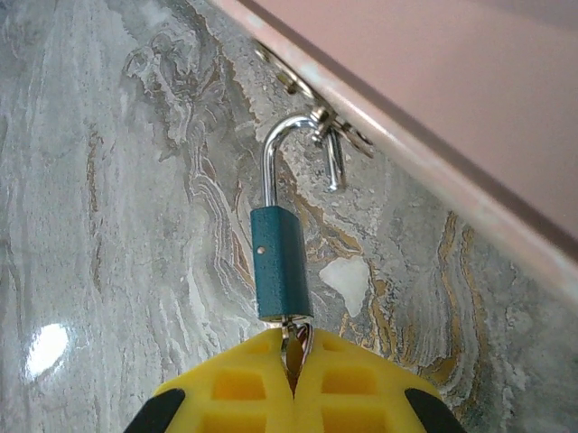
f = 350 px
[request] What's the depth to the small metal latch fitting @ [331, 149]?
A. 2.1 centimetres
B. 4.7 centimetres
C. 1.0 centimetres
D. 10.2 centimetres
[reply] D
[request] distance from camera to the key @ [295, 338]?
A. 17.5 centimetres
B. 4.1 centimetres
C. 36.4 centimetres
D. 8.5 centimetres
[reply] D
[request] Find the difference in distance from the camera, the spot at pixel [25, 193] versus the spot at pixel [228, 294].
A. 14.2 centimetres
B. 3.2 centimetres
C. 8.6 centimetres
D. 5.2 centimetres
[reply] A
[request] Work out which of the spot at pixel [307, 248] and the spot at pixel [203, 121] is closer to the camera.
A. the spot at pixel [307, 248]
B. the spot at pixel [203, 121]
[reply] A
